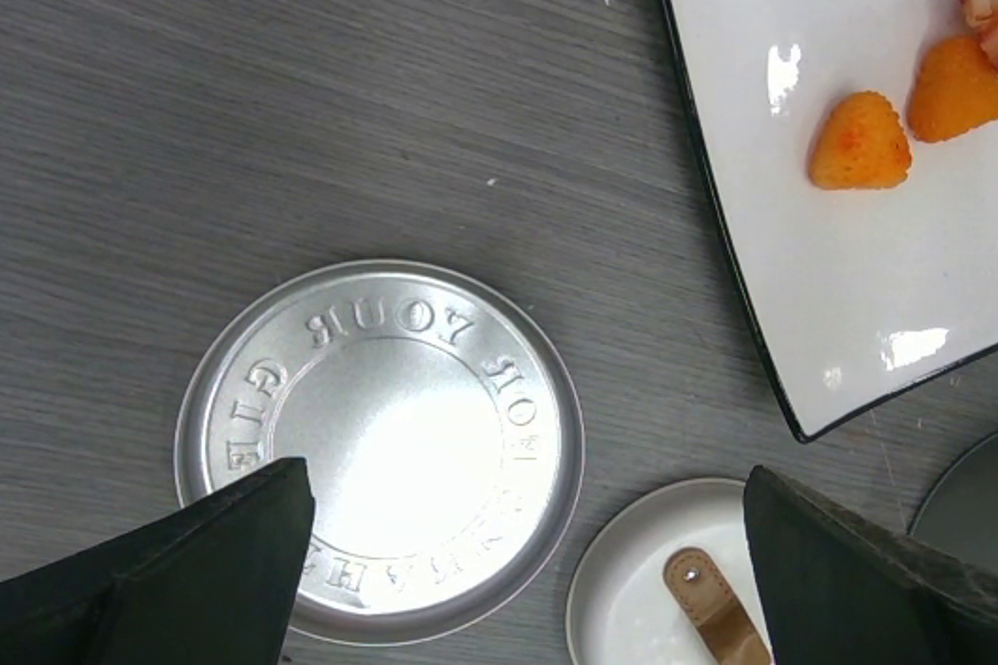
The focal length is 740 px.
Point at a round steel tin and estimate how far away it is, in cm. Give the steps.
Pixel: (426, 400)
Opposite edges: (259, 300), (517, 590)
Apparent span = sqrt((517 - 259)**2 + (590 - 300)**2) = 388 px
True span ~ 14.2 cm
Distance = focal length * true span / apparent span = 740 * 14.2 / 388 = 27.1 cm
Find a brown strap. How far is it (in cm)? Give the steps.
Pixel: (701, 592)
Opposite edges: (705, 643), (750, 619)
Apparent span = sqrt((750 - 705)**2 + (643 - 619)**2) = 51 px
True span ~ 1.8 cm
Distance = focal length * true span / apparent span = 740 * 1.8 / 51 = 26.1 cm
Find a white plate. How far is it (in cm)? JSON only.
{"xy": [878, 291], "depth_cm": 27.8}
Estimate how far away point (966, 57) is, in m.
0.25
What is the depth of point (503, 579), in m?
0.28
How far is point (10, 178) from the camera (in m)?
0.22
